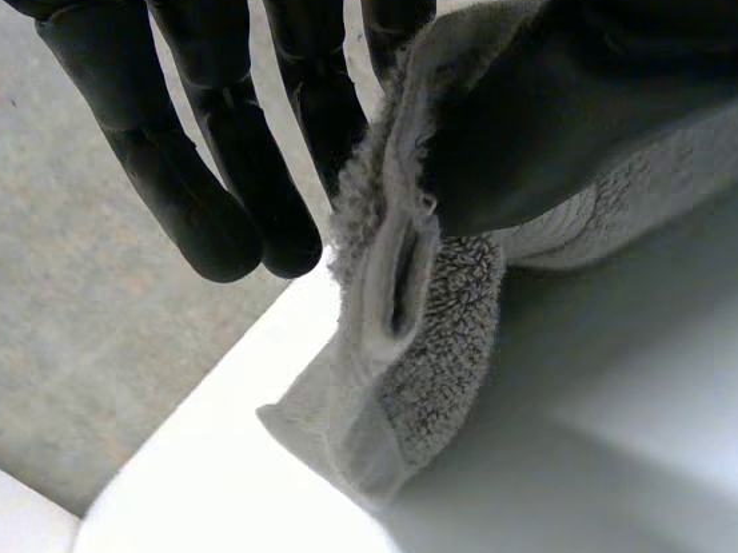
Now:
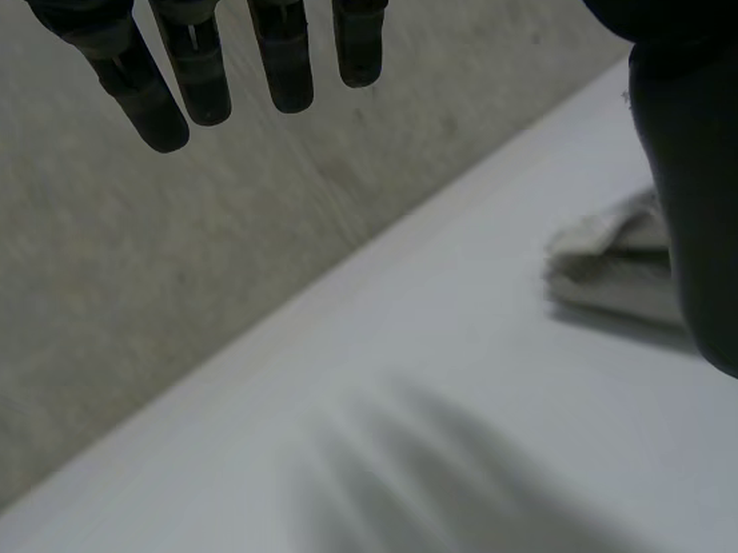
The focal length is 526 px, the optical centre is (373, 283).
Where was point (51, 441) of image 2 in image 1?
[136, 413]
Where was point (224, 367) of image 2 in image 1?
[278, 317]
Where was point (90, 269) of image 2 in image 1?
[137, 253]
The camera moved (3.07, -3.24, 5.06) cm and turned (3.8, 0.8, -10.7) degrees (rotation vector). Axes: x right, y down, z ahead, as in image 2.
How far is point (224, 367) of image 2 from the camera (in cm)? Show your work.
Same point in image 1: (278, 317)
Lens distortion: small
With the camera's turn undone = (278, 317) rotated by (-3.8, -0.8, 10.7) degrees = (262, 333)
Disparity in x = 262 - 224 = 38 px
Pixels from centre = 262 - 373 = -111 px
Depth = (focal length · move right - pixels from centre · move ahead) / disparity = (526 · 3.07 - (-111) · 5.06) / 38 = (1614.82 - (-561.66)) / 38 = 2176.48 / 38 = 57.3 cm
